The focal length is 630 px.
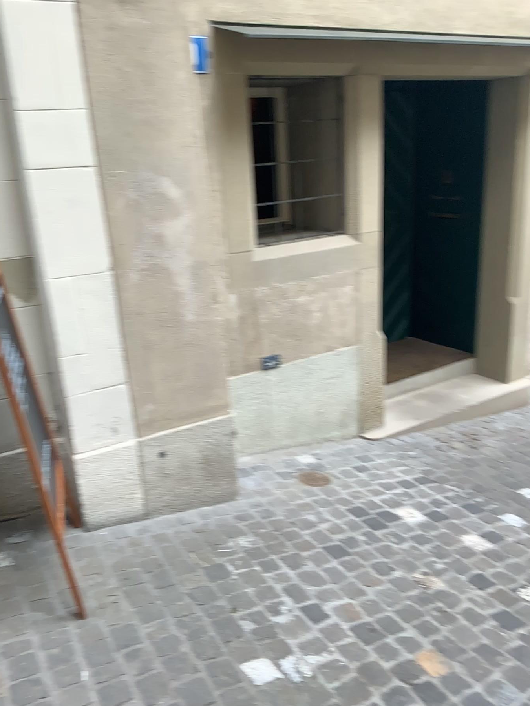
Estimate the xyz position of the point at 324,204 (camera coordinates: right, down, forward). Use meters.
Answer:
(0.35, -0.87, 3.65)

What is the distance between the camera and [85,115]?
2342mm

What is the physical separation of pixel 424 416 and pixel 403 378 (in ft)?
1.32

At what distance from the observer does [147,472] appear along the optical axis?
280 centimetres

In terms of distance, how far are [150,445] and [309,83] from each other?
2211 mm

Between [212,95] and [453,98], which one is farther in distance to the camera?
[453,98]

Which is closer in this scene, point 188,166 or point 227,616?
point 227,616

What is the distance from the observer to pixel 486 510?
3162 mm

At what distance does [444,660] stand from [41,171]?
2.24 m

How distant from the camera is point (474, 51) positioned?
12.3ft

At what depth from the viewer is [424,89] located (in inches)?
180

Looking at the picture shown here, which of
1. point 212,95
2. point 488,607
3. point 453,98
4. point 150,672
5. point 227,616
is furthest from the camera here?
point 453,98

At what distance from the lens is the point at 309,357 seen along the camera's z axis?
12.2 ft

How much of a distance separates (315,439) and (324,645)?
1.77m

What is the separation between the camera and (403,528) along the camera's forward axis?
293 centimetres

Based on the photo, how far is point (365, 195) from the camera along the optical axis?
145 inches

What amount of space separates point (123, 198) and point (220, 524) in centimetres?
148

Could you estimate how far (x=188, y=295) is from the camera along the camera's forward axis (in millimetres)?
2731

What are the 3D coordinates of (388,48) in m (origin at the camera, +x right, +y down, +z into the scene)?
(0.68, -1.67, 3.40)

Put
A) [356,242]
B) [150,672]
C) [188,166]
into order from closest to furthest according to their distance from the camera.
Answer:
[150,672], [188,166], [356,242]

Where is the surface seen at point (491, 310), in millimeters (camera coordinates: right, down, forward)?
(1625, -307, 4498)

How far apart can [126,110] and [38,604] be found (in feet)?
6.11

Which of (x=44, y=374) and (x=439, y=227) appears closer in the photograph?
(x=44, y=374)
